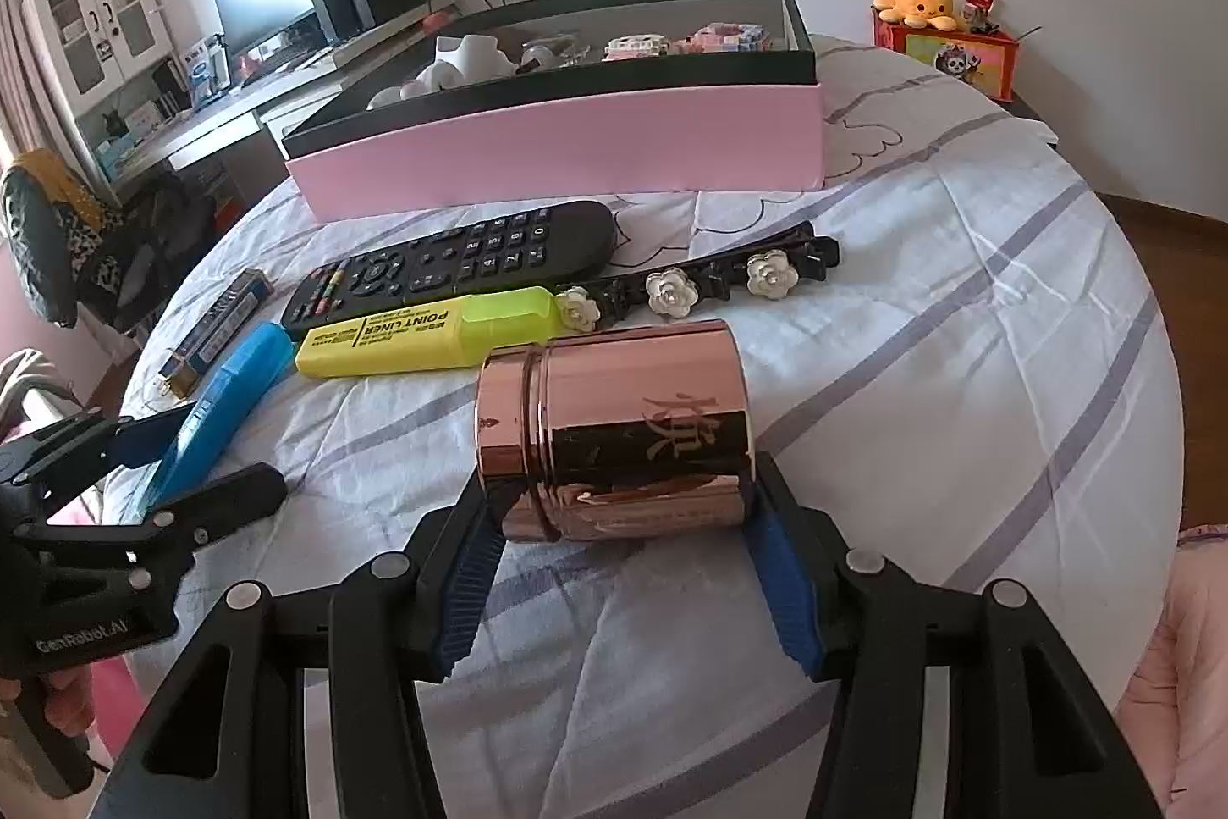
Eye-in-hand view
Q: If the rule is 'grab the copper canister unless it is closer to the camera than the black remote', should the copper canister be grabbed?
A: No
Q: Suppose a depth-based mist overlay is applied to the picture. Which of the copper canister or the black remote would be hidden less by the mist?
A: The copper canister
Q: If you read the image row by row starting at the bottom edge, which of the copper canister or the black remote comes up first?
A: The copper canister
